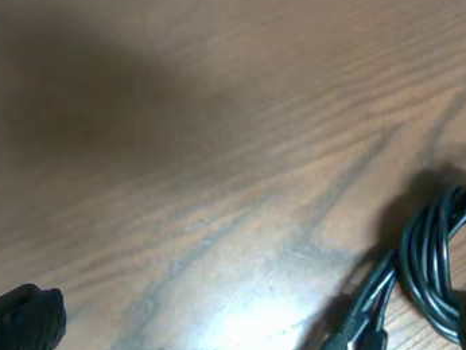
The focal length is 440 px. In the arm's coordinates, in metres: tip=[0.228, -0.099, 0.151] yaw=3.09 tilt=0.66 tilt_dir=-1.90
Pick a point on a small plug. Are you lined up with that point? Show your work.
Small plug: pixel (373, 345)
Spot straight below the gripper: (201, 264)
Offset right in the image ≈ 0.102 m
Offset up in the image ≈ -0.046 m
Image right, in the arm's axes = (cos(yaw), sin(yaw)) = (cos(3.09), sin(3.09)) = (-0.999, 0.052)
Image up, in the arm's axes = (-sin(yaw), cos(yaw)) = (-0.052, -0.999)
Move = offset right × image right + offset up × image up = 0.102 × (-0.999, 0.052) + (-0.046) × (-0.052, -0.999) = (-0.100, 0.051) m
New position = tip + move = (0.228, -0.099) + (-0.100, 0.051) = (0.128, -0.048) m
Length of the move = √((-0.100)² + 0.051²) = 0.112 m
Lined up (within 0.02 m)? 0.112 ≥ 0.02, so no
